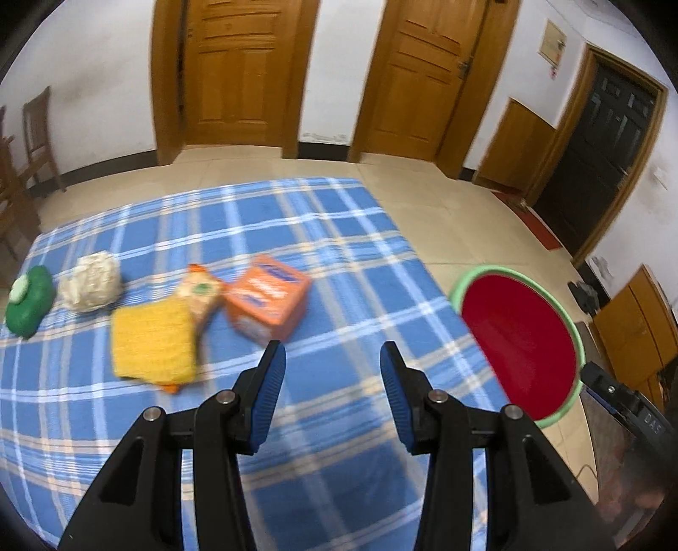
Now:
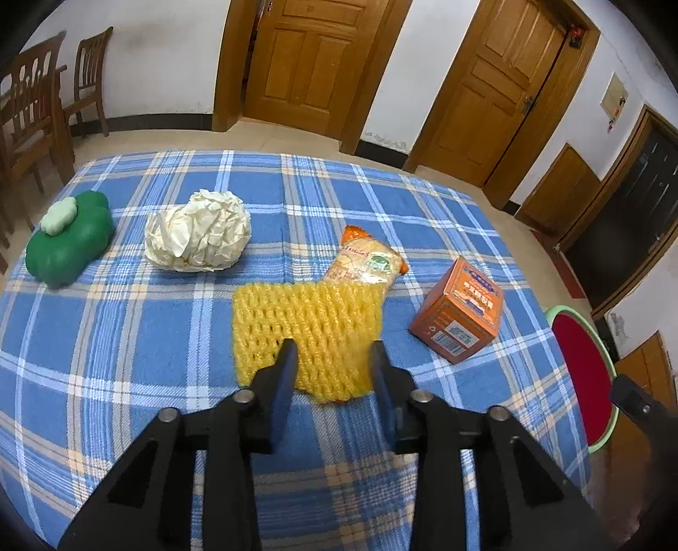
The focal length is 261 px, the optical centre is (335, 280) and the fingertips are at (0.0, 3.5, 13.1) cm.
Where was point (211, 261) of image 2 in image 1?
[96, 301]
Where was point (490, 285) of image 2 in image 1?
[292, 274]
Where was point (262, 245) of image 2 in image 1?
[137, 280]
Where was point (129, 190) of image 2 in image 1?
[62, 258]
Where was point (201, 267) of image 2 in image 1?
[94, 306]
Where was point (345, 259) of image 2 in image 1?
[179, 288]
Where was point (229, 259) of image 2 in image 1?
[106, 298]
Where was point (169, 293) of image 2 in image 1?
[84, 327]
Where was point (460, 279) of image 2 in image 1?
[245, 277]
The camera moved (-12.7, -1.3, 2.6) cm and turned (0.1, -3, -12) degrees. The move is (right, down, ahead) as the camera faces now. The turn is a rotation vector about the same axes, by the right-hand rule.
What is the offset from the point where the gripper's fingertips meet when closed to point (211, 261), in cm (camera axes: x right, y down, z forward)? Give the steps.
Same point in image 1: (96, 301)
Lens distortion: too large to triangulate
Estimated depth: about 13.9 cm
Right of the camera: about -7.2 cm
Down from the camera: about -1.1 cm
From the fingertips = (right, down, depth) - fingertips = (-7.2, -1.1, 13.9) - (0.0, 3.5, 13.1) = (-7.2, -4.6, 0.8) cm
If I closed now, would that point be between the fingertips? no
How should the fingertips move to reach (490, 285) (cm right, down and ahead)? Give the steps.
Same point in image 1: (292, 274)
Lens distortion: too large to triangulate
Estimated depth: about 15.7 cm
Right of the camera: about 10.7 cm
Down from the camera: about 0.3 cm
From the fingertips = (right, down, depth) - fingertips = (10.7, 0.3, 15.7) - (0.0, 3.5, 13.1) = (10.7, -3.2, 2.6) cm
If I closed now, would that point be between the fingertips? no
